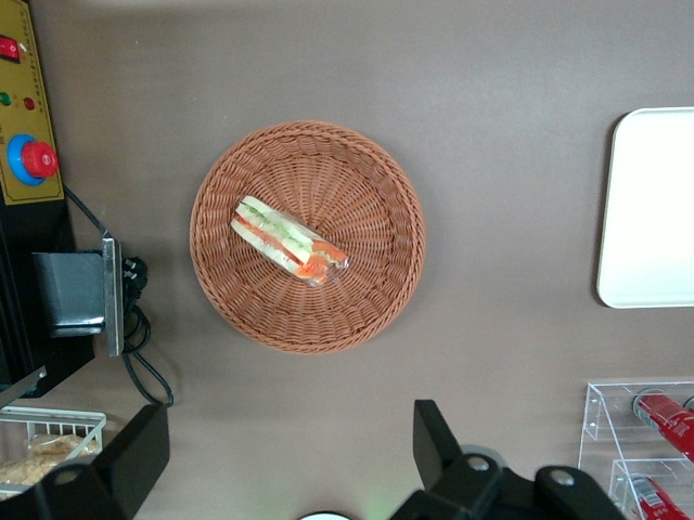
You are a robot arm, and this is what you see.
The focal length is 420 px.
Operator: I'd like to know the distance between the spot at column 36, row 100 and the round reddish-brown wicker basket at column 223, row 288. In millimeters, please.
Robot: 312 mm
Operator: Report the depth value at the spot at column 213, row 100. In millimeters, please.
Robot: 532 mm
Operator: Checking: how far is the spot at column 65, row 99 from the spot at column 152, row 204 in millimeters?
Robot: 165 mm
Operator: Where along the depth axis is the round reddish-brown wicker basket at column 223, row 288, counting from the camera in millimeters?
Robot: 547 mm
